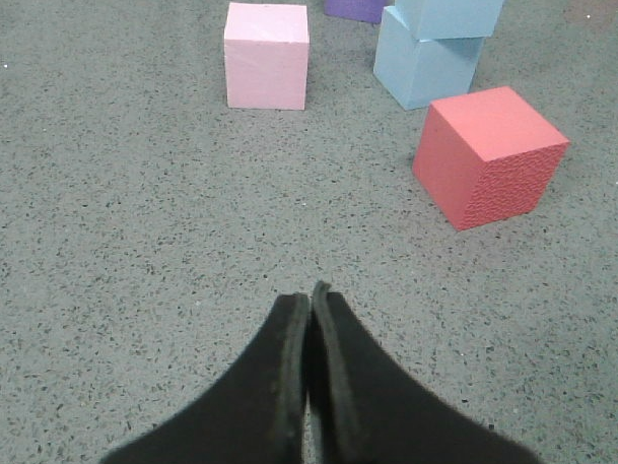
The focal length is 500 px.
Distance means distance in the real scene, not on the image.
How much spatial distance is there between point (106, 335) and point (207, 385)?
0.062 meters

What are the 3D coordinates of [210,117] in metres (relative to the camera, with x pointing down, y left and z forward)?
(-0.091, 0.078, 0.391)

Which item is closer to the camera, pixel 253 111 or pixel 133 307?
pixel 133 307

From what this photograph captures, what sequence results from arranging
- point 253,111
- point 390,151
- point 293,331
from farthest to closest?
point 253,111
point 390,151
point 293,331

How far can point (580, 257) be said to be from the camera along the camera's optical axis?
1.031 ft

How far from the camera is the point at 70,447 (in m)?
0.227

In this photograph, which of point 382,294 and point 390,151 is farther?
point 390,151

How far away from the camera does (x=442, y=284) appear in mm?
295

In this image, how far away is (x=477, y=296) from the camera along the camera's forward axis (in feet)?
0.953

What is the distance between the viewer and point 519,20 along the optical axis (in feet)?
1.736

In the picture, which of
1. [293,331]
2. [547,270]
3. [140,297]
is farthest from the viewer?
[547,270]

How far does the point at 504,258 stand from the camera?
0.311m

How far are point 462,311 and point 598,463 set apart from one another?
92mm

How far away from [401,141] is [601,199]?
144 mm

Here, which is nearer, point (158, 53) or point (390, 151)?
point (390, 151)

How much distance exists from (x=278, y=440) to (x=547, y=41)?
54.8 cm

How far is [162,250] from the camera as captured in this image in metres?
0.302

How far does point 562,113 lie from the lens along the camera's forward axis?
0.418 meters

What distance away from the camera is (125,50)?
0.451 meters

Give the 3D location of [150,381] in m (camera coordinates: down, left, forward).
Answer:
(0.073, 0.078, 0.249)

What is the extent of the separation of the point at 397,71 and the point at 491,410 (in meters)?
0.270

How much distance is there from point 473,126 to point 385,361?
0.246 meters

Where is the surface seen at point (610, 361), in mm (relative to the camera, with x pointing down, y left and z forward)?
(68, -159, 267)
